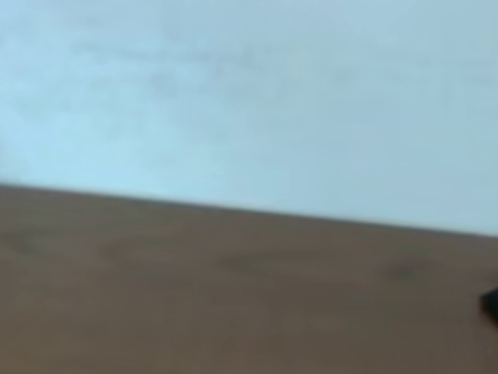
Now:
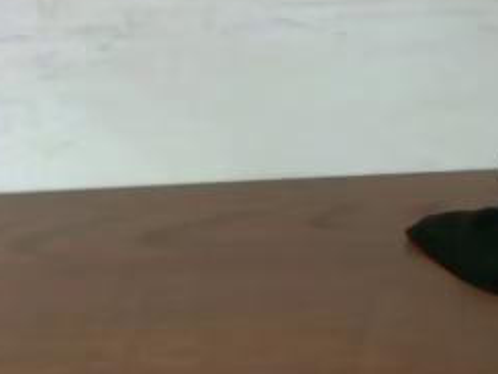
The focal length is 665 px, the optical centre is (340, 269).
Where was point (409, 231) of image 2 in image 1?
[484, 299]
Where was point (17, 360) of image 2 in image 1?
[98, 366]
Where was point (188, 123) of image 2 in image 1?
[284, 156]
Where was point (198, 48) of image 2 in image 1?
[307, 88]
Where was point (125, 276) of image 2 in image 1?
[205, 298]
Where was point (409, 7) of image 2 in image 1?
out of view
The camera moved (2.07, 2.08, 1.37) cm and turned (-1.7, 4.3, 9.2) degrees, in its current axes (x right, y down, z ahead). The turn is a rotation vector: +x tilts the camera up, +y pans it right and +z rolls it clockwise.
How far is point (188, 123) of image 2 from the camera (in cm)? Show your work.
In image 1: (284, 156)
Lens distortion: small
Corrected for the turn = (284, 156) rotated by (1.7, -4.3, -9.2) degrees = (214, 149)
Disparity in x = 214 − 188 = 26 px
Pixels from centre = 214 − 340 = -126 px
Depth = (focal length × move right − pixels from centre × move ahead) / disparity = (665 × 2.07 − (-126) × 1.37) / 26 = (1376.55 − (-172.62)) / 26 = 1549.17 / 26 = 59.6 cm
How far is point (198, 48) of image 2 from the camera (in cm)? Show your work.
In image 1: (307, 88)
Lens distortion: small
Corrected for the turn = (307, 88) rotated by (1.7, -4.3, -9.2) degrees = (226, 77)
Disparity in y = 77 − 48 = 29 px
Pixels from centre = 77 − 269 = -192 px
Depth = (focal length × move down − pixels from centre × move ahead) / disparity = (665 × 2.08 − (-192) × 1.37) / 29 = (1383.2 − (-263.04)) / 29 = 1646.24 / 29 = 56.8 cm
